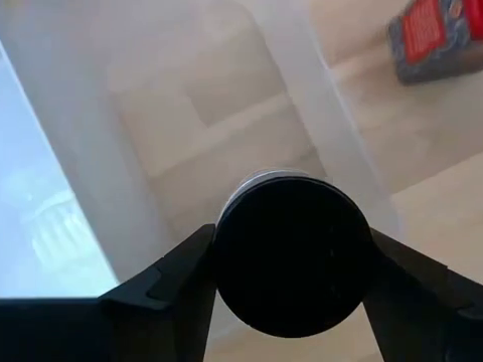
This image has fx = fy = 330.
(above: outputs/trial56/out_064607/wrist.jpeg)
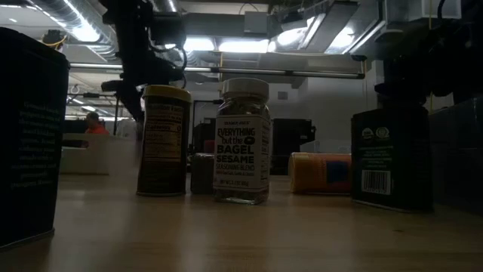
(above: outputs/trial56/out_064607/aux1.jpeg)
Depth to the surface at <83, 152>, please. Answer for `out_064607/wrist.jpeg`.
22.8 centimetres

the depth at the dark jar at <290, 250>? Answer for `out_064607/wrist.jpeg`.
9.0 centimetres

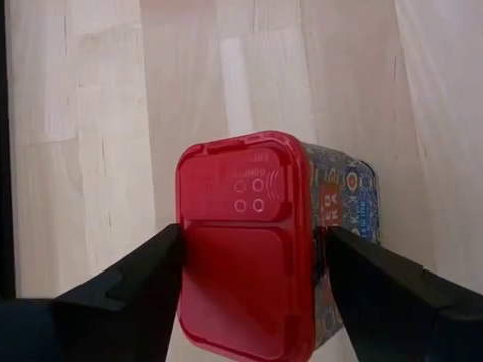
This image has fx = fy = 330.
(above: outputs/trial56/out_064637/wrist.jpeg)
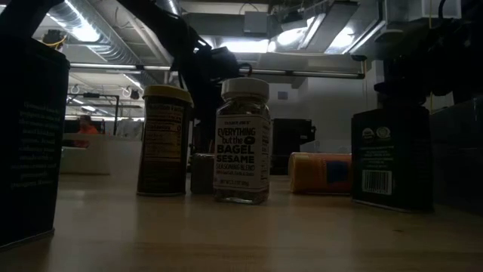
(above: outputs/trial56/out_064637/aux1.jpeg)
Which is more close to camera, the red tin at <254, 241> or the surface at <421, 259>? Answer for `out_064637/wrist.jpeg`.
the red tin at <254, 241>

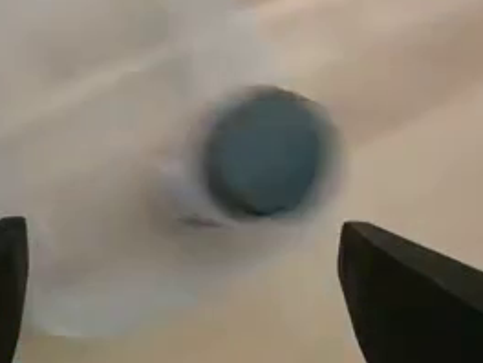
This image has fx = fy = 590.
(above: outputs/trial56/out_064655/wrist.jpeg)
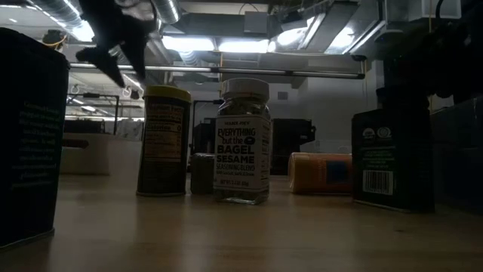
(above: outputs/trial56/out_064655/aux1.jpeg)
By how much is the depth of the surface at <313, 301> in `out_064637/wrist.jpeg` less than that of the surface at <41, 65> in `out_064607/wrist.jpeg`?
13.9 centimetres

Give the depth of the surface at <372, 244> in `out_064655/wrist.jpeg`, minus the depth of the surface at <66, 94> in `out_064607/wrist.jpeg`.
-12.7 centimetres

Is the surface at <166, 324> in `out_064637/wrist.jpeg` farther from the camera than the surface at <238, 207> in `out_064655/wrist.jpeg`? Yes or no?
no

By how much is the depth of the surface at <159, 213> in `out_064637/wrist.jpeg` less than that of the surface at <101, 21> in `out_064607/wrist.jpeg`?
4.5 centimetres

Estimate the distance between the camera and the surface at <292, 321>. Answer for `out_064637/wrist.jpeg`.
8.6 centimetres

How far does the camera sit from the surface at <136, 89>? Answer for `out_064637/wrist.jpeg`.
18.8 centimetres

